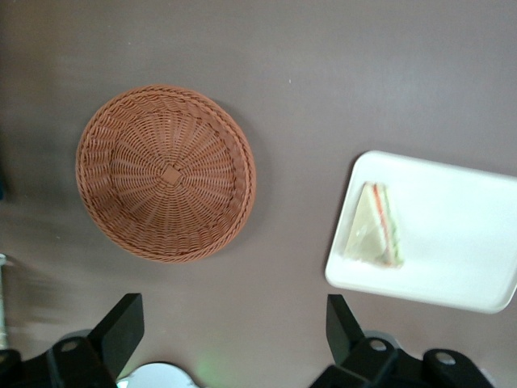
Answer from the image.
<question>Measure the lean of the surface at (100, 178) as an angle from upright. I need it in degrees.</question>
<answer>34</answer>
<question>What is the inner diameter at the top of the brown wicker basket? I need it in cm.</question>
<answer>27.5</answer>
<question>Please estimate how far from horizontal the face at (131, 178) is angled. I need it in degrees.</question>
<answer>1</answer>
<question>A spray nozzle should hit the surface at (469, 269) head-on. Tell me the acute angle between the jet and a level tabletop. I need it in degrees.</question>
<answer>90</answer>
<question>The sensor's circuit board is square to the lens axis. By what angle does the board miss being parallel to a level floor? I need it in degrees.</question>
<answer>15</answer>
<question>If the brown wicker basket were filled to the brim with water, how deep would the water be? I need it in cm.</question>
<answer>4.1</answer>
